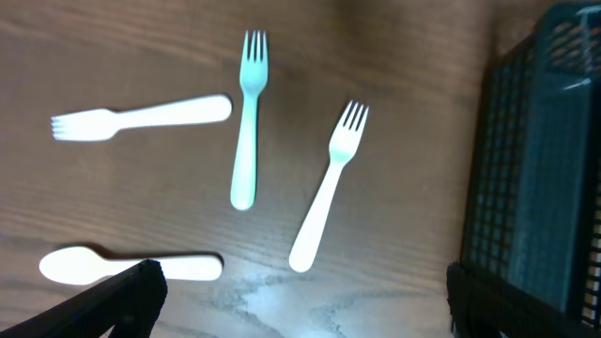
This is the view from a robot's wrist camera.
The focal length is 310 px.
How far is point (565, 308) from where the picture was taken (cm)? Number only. 27.8
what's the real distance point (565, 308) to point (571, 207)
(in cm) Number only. 9.3
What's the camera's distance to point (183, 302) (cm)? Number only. 28.4
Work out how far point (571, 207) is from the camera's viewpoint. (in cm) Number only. 28.0
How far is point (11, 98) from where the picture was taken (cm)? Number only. 28.3
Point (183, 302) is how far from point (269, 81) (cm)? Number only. 22.3
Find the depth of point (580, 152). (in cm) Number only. 28.0
